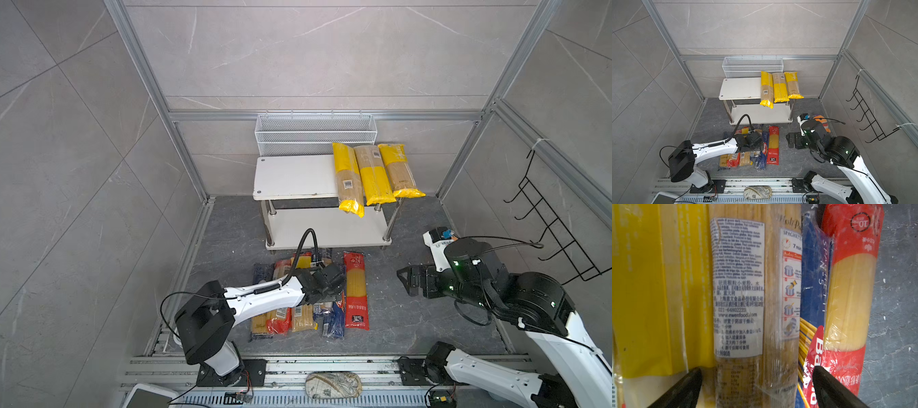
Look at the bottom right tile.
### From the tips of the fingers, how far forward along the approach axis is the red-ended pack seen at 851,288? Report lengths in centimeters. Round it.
about 8 centimeters

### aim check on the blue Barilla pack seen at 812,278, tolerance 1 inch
nope

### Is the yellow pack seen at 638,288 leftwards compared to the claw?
yep

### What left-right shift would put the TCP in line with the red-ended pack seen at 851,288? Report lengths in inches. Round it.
5 inches right

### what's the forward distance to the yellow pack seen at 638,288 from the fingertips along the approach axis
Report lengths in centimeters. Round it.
about 2 centimeters

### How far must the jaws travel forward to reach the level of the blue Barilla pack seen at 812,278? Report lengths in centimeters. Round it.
about 5 centimeters

